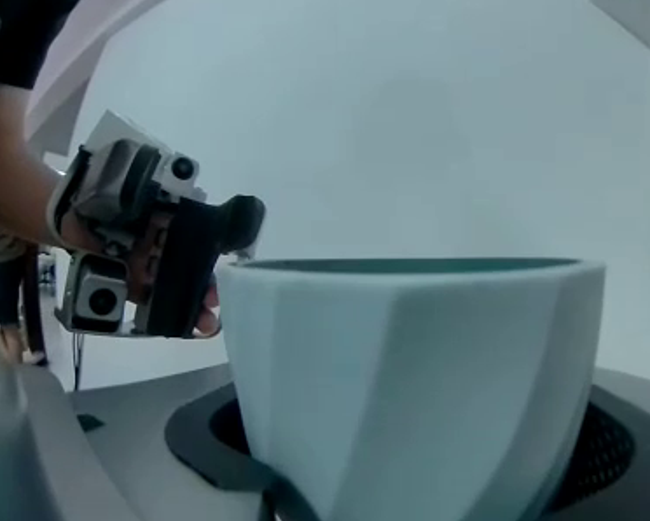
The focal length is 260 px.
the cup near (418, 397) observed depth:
0.048 m.
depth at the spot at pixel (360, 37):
0.495 m.
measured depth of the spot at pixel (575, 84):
0.301 m.
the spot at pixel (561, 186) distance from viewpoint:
0.339 m.
